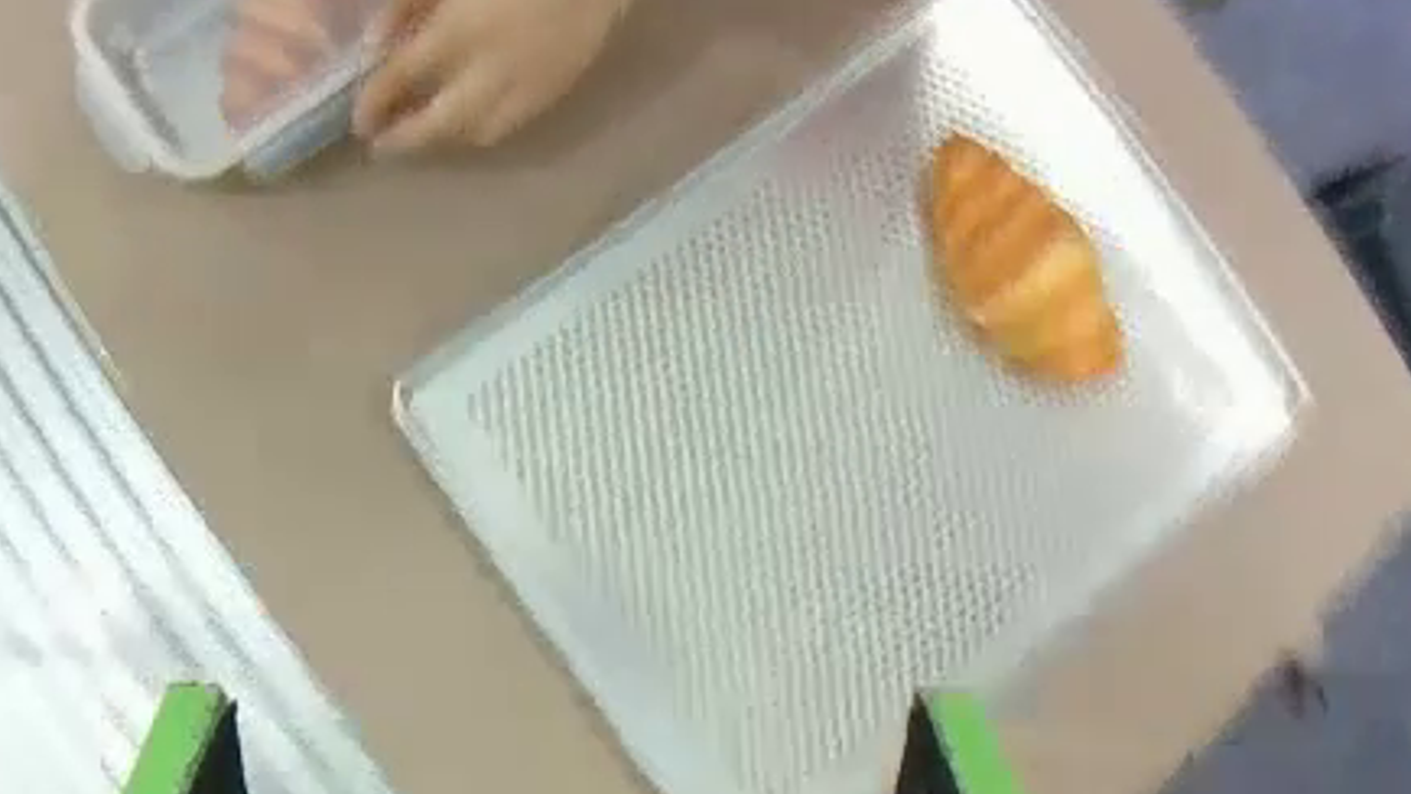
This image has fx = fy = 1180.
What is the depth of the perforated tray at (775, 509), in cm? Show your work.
Physical size ≈ 29.9 cm
Edge pixels: (685, 183), (1033, 650)
Size in the image = sqrt((1033 - 685)^2 + (650 - 183)^2) = 582 px
Distance from the camera = focal length * physical size / size in the image = 1180 * 29.9 / 582 = 60.6 cm
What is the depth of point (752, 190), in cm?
59.5
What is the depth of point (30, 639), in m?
0.695
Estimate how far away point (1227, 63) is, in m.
1.554
